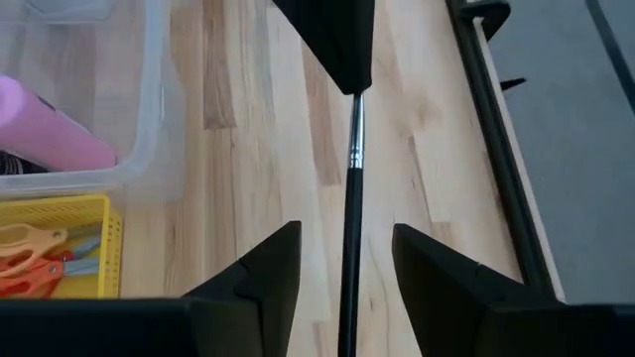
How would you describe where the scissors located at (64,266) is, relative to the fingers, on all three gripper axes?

26.8 cm to the left, 14.1 cm down and 17.8 cm forward

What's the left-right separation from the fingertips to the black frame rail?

22.7 cm to the right

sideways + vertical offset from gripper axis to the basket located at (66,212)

26.2 cm to the left and 8.8 cm down

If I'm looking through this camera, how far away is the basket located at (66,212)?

32.1 cm

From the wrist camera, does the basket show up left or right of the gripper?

left

